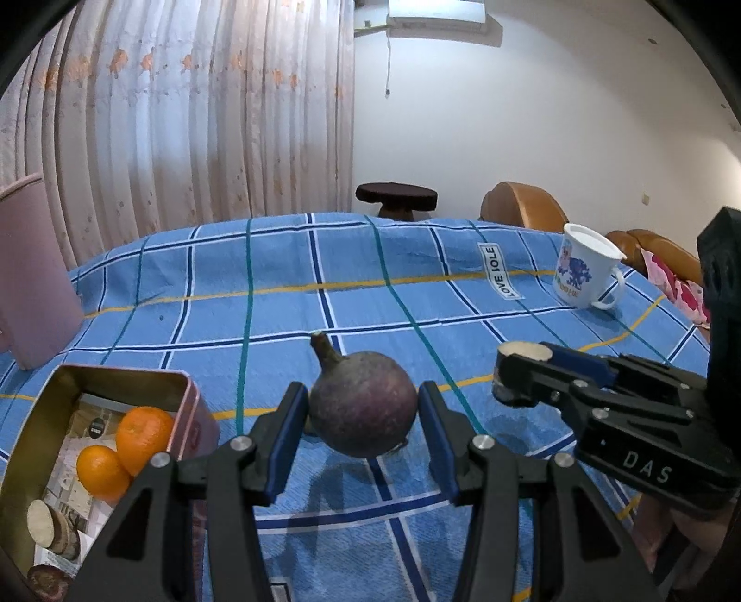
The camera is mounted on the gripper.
Side to side, the width of the dark brown round fruit located at (364, 396) is about 44 millimeters.
In the real scene, the blue checked cloth located at (353, 529) and the dark brown round fruit located at (364, 396) are separated by 81 millimeters, point to point.
Measured from the camera, the dark brown round fruit located at (364, 396) is 104 millimeters away.
